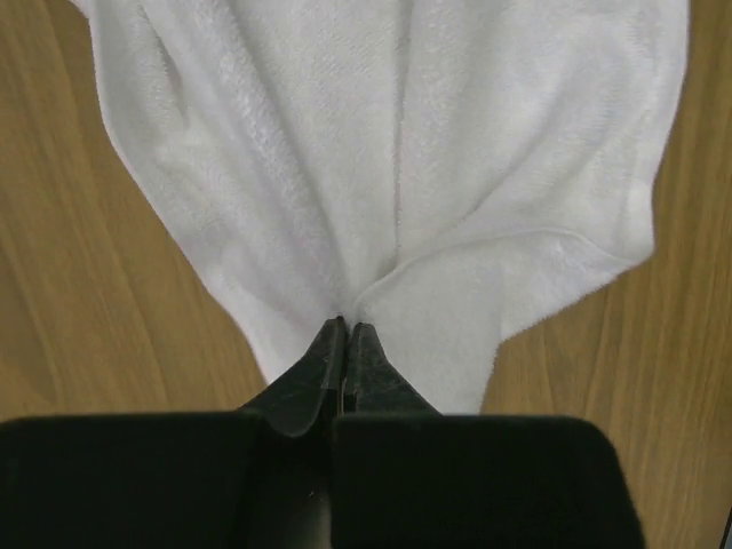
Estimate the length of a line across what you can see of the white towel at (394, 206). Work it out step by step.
True size ≈ 21.3 cm
Endpoints: (153, 206), (650, 206)
Apparent size = 650 - 153 = 497 px
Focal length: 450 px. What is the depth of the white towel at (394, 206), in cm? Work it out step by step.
Depth = focal length * true size / apparent size = 450 * 21.3 / 497 = 19.3 cm
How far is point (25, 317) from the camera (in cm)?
22.6
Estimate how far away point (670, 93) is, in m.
0.17
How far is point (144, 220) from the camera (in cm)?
20.5
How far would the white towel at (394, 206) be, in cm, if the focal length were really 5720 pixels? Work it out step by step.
Depth = focal length * true size / apparent size = 5720 * 21.3 / 497 = 245.1 cm
